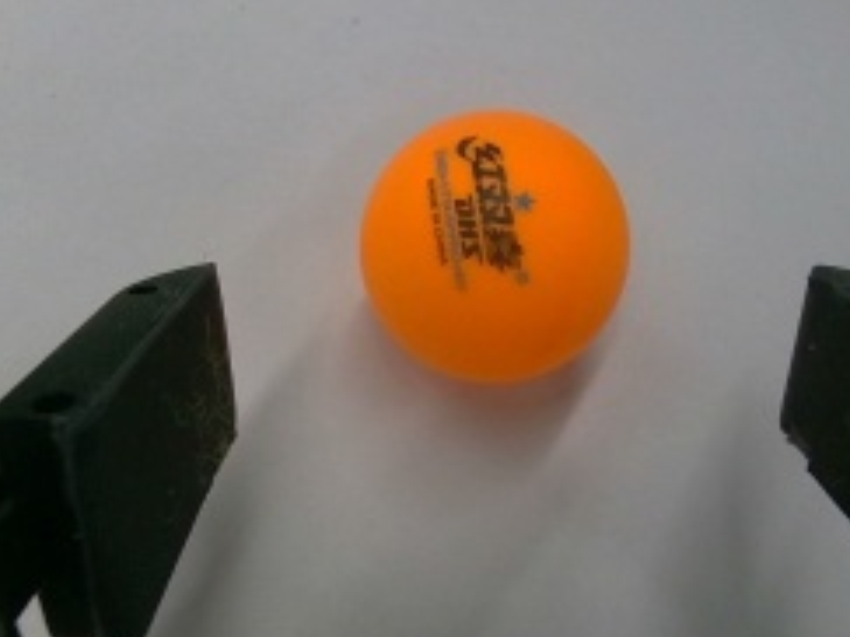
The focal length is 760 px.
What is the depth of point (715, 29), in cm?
17.3
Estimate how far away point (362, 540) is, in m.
0.12
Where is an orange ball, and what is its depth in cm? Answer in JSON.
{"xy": [494, 250], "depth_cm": 9.6}
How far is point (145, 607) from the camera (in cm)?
8.1
